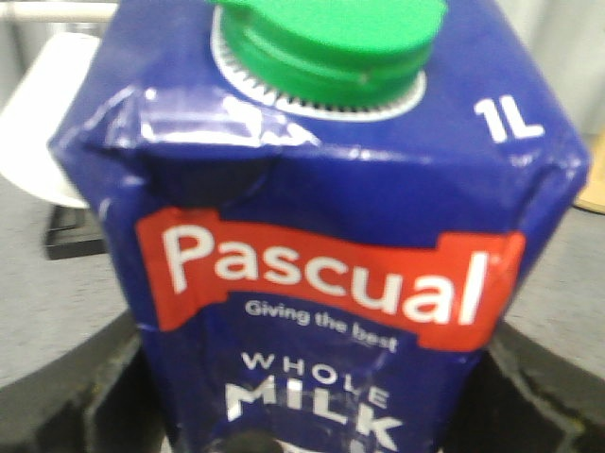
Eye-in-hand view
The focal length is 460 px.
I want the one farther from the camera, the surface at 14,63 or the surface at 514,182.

As for the surface at 14,63 and the surface at 514,182, the farther away is the surface at 14,63.

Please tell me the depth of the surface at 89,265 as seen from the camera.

The surface at 89,265 is at a depth of 0.362 m.

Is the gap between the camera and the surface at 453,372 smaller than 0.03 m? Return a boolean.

false

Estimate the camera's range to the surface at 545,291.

Judging by eye, the surface at 545,291 is 0.385 m from the camera.

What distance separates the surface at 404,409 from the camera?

The camera is separated from the surface at 404,409 by 0.082 m.

